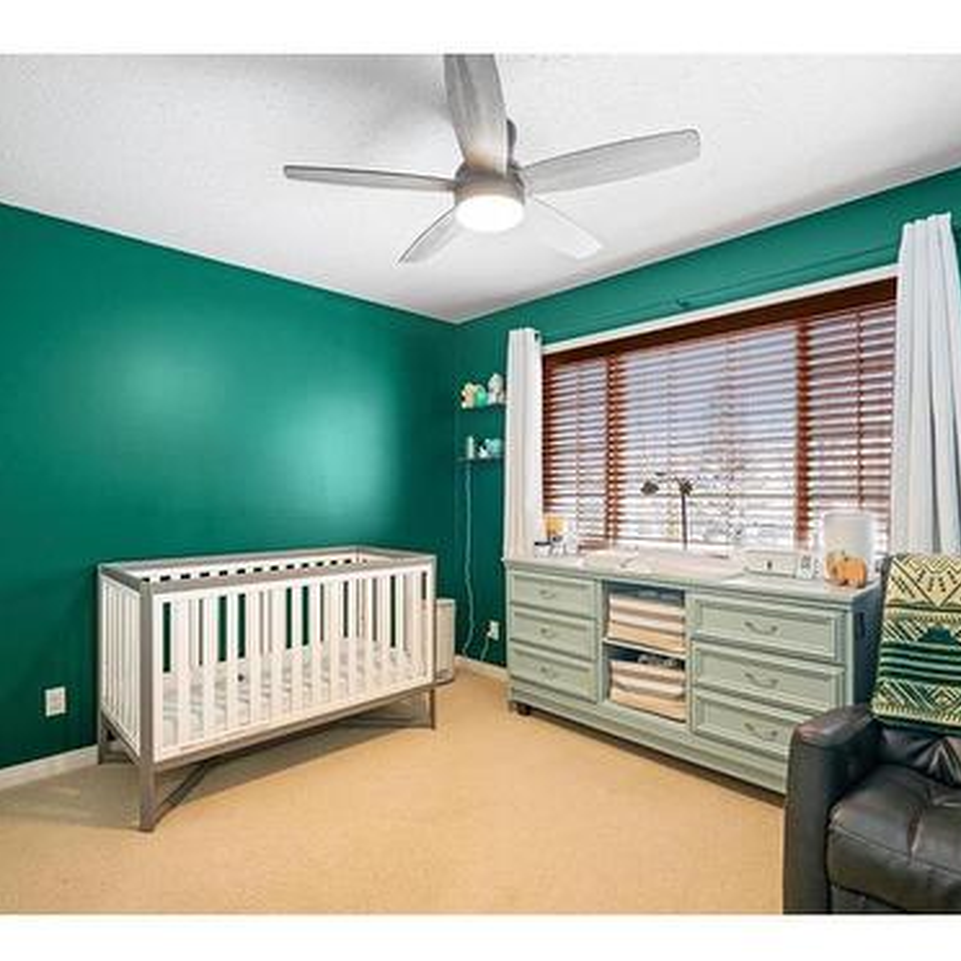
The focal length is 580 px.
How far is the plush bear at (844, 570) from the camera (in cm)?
212.3
